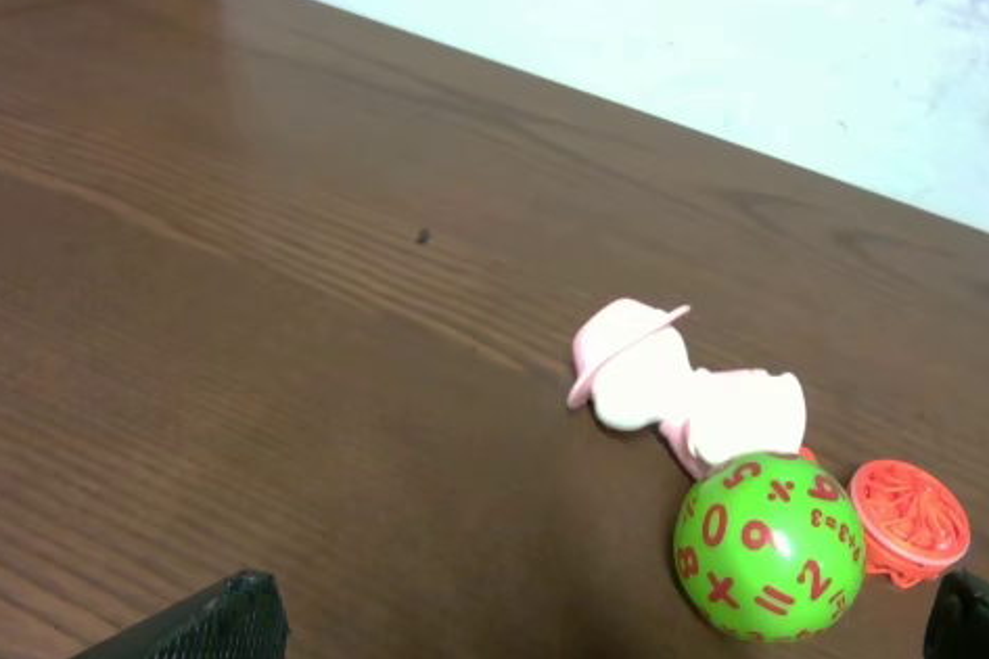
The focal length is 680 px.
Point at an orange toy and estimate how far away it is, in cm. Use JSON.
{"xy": [916, 526], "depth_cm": 27.8}
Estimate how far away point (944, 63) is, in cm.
49.7
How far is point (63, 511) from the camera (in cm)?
22.9
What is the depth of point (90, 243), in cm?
32.5
